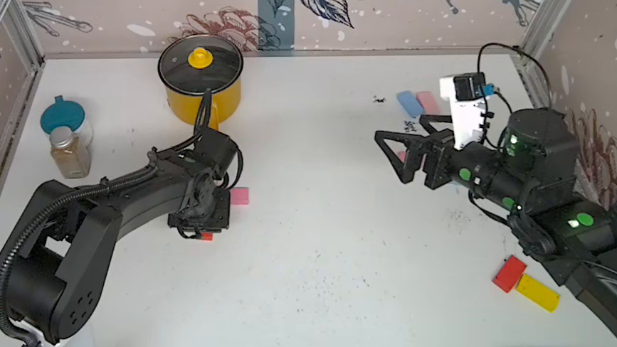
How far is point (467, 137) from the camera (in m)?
0.65
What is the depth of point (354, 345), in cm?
82.7
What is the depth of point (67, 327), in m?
0.48
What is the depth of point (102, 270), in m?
0.50
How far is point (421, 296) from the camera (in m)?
0.87
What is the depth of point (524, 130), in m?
0.55
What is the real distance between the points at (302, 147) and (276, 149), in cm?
5.3
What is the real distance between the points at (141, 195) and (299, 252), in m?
0.43
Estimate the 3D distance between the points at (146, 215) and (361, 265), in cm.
47.1
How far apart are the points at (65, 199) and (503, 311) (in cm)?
75.4
